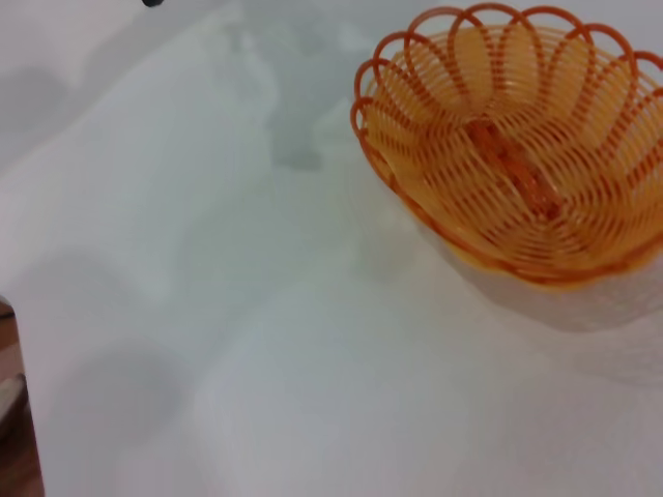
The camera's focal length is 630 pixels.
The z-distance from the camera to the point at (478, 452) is 26.0 cm.
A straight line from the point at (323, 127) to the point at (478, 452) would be 23.2 cm long.
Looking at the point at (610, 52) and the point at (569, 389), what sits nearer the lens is the point at (569, 389).
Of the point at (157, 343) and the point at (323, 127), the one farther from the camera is the point at (323, 127).
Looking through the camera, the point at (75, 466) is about 29.5 cm away.
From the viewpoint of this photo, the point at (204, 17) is 52.9 cm away.
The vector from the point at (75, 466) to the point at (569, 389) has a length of 22.6 cm.
